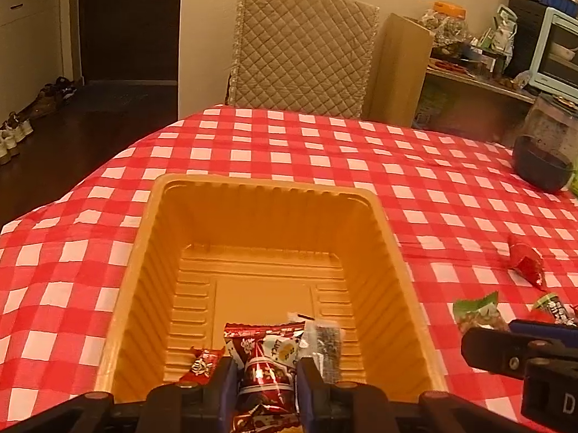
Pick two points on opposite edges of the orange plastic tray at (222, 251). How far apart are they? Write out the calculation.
True size ≈ 21.2 cm
Edges: (120, 288), (412, 287)
Apparent size = √((412 − 120)² + (288 − 287)²) = 292 px
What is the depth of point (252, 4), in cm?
102.6
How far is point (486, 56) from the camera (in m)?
1.041
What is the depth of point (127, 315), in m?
0.254
